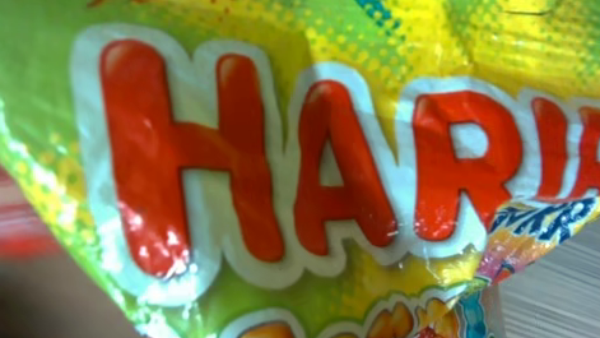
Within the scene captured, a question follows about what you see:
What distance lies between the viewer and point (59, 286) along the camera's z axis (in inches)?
9.87

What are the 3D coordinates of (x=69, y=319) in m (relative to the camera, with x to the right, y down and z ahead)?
(-0.148, 0.097, 0.270)

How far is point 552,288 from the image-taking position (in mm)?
166

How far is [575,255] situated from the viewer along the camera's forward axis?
155 millimetres

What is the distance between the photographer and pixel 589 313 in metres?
0.168

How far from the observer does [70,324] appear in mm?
274

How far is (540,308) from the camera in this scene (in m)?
0.173

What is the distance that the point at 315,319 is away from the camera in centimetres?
6.3

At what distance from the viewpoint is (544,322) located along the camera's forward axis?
177 mm

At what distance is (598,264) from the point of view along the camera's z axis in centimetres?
15.4
